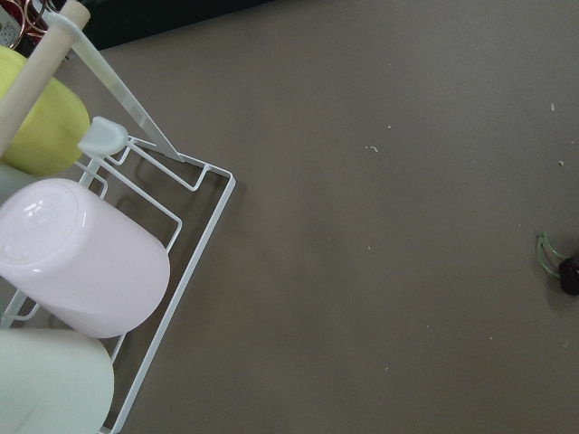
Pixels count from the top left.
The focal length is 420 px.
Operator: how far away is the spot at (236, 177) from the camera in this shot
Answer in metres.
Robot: 0.382 m
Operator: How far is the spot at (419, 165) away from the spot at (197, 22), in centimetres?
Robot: 27.1 cm
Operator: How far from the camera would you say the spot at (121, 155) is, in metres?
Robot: 0.397 m
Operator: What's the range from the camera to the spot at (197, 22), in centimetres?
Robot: 43.8 cm
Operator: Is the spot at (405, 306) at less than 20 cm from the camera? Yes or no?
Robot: no
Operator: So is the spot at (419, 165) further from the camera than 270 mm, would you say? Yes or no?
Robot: yes
